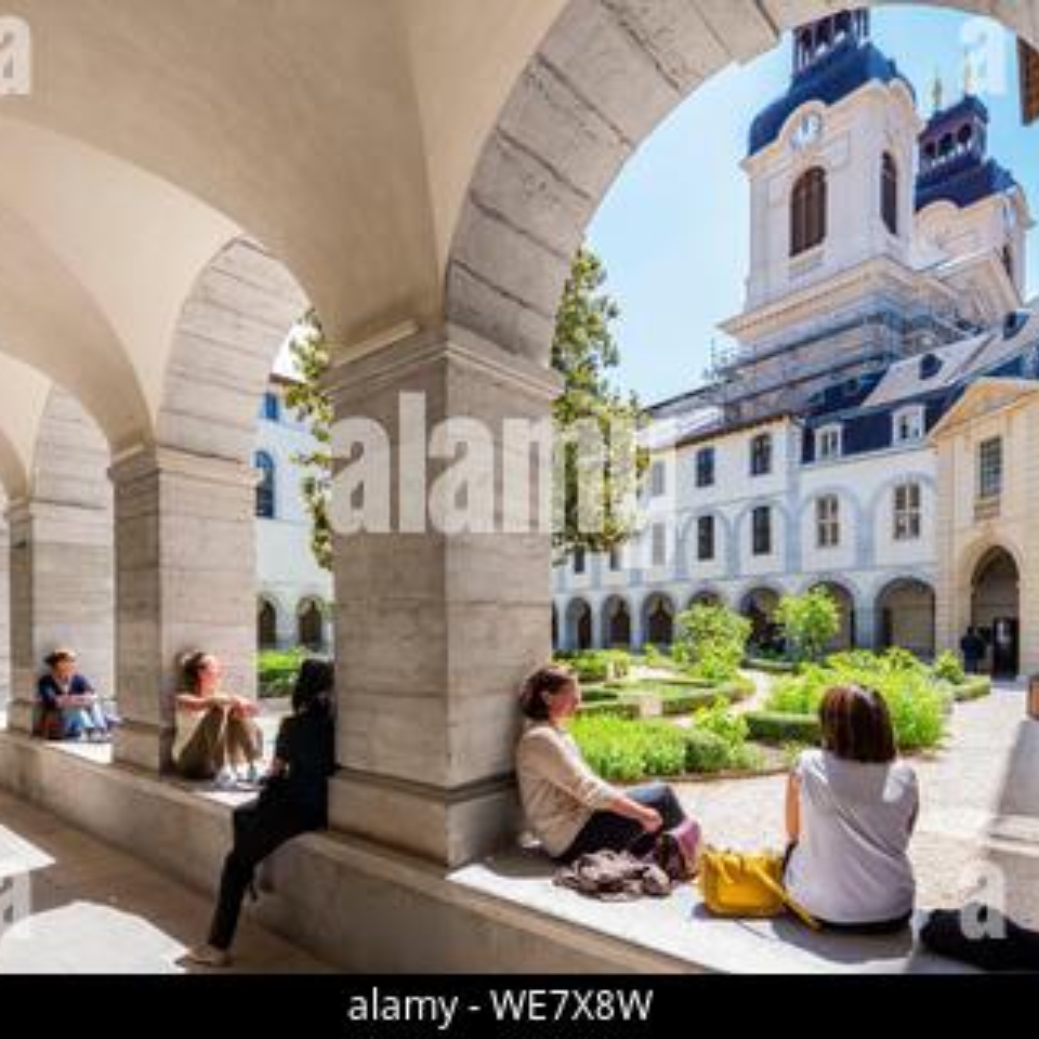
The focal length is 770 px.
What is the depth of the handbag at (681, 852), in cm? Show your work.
Opposite edges: (685, 816), (685, 880)
Actual size ~ 26.7 cm
Apparent size = 880 - 816 = 64 px
Distance = focal length * actual size / apparent size = 770 * 26.7 / 64 = 321.2 cm
